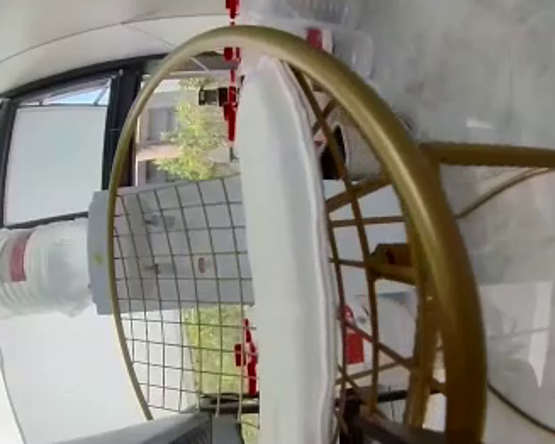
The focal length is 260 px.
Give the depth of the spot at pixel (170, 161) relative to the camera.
Depth: 4.5 ft.
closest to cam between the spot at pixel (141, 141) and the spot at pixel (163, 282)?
The spot at pixel (163, 282), it seems.
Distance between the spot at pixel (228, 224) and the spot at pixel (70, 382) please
About 4.5 ft.
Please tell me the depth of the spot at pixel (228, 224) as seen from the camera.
It's 1.9 ft away.
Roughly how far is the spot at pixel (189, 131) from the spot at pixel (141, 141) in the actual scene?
I get 0.9 ft.
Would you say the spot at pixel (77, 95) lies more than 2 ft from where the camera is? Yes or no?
yes
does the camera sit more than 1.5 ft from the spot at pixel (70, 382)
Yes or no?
yes
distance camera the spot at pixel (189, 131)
Around 4.7 ft.
